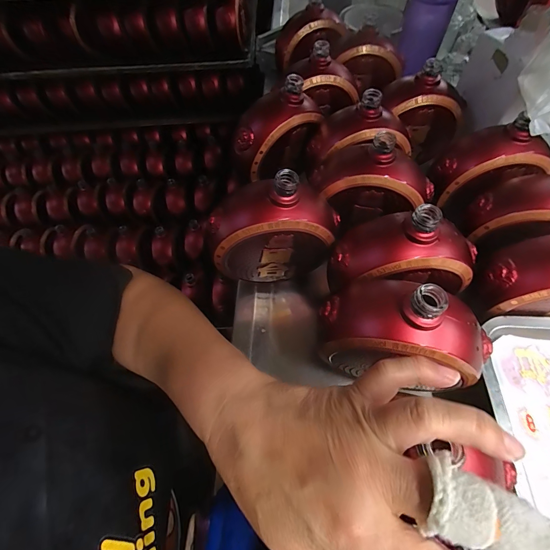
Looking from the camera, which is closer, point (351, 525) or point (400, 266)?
point (351, 525)

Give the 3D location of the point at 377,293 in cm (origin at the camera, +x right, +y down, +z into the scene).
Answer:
(8.7, 1.4, 26.0)

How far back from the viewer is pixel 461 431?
0.467 feet

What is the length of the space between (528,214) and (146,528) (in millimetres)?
418

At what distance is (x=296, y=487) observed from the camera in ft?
0.500

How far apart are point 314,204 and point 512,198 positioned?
21.8 cm

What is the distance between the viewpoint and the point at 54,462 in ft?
0.630

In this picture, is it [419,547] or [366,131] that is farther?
[366,131]

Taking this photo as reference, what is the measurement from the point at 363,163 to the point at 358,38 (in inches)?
11.13

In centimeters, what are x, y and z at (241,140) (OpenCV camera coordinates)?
(-4.1, -16.6, 36.7)

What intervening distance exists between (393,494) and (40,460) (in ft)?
0.624

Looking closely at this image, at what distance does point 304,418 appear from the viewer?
17.3 centimetres

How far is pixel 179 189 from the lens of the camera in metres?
0.885

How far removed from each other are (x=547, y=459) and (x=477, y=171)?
0.284 meters

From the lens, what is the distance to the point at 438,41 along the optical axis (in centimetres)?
50.2

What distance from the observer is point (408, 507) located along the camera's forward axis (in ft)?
0.459

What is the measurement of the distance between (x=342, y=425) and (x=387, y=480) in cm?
2.9

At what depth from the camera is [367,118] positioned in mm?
347

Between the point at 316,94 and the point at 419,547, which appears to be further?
the point at 316,94

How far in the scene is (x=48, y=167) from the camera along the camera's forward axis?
983 millimetres

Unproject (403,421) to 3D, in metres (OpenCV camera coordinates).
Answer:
(0.060, 0.068, 0.148)

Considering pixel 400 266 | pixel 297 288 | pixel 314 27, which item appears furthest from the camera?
pixel 314 27

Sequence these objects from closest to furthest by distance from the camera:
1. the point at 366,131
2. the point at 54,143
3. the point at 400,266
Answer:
the point at 400,266 → the point at 366,131 → the point at 54,143
